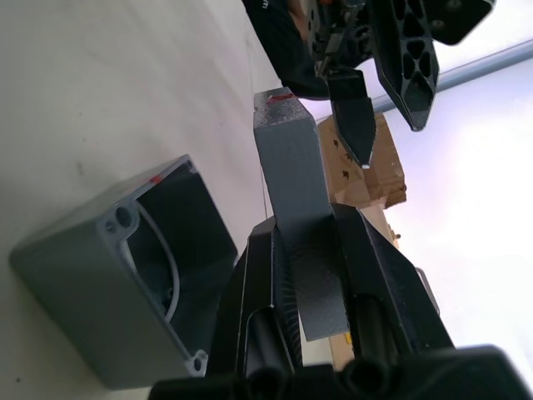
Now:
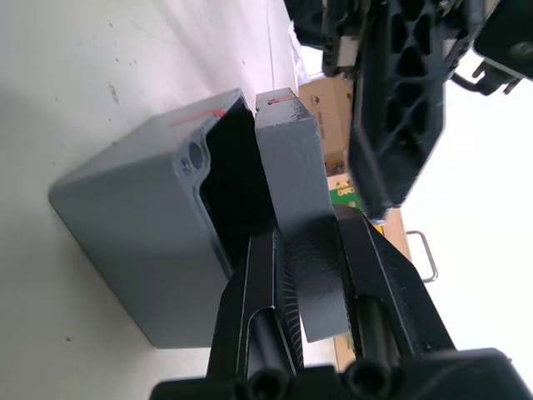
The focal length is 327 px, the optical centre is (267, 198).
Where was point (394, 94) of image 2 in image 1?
moved
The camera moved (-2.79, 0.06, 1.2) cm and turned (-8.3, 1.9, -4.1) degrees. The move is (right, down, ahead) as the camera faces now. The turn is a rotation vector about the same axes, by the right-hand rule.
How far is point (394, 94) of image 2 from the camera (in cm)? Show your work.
Same point in image 1: it moved, so can't triangulate
Estimated depth: about 10.2 cm
